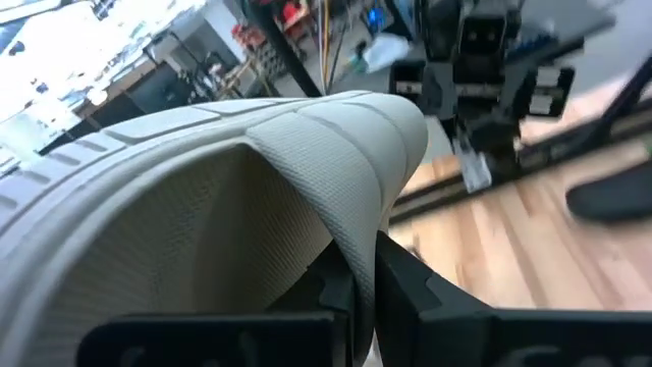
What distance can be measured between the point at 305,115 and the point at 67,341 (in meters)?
0.085

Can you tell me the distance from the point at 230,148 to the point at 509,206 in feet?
2.179

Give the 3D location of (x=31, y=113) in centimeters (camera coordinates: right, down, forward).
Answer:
(-378.6, -92.4, 414.8)

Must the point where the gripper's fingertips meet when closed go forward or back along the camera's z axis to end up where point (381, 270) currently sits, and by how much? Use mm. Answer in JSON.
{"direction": "back", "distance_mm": 31}

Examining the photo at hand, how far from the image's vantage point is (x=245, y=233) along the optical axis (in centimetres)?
13.1

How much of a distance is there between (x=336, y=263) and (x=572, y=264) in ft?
1.880

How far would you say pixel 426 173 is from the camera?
0.841 meters

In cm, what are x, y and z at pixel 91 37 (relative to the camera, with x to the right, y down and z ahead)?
(-294.4, -184.6, 403.8)

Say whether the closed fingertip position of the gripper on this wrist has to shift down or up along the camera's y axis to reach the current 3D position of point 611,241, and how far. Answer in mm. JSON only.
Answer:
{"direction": "down", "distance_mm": 64}

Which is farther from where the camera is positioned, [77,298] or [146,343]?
[77,298]

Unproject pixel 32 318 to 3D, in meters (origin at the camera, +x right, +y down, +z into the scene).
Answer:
(-0.061, 0.027, 0.067)

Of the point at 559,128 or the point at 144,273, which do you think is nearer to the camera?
the point at 144,273

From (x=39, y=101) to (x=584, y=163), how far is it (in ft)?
18.131

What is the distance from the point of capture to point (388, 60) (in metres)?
1.151

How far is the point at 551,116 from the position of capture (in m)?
0.362

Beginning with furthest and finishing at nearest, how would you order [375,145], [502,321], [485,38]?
1. [485,38]
2. [375,145]
3. [502,321]

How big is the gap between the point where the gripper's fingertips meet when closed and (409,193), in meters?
0.729

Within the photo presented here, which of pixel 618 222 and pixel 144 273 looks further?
pixel 618 222

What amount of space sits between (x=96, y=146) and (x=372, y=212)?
0.257ft

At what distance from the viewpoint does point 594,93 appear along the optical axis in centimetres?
71.3

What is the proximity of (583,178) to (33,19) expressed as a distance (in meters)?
5.442

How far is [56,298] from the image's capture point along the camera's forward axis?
0.072 meters

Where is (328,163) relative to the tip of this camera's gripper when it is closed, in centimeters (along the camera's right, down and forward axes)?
(-1.0, -2.5, -1.8)

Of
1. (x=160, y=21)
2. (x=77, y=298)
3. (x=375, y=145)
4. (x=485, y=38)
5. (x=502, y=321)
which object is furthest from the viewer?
(x=160, y=21)

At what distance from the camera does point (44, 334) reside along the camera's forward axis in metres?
0.071

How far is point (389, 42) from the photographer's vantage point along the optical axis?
3.748 feet

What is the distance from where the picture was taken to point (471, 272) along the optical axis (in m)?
0.590
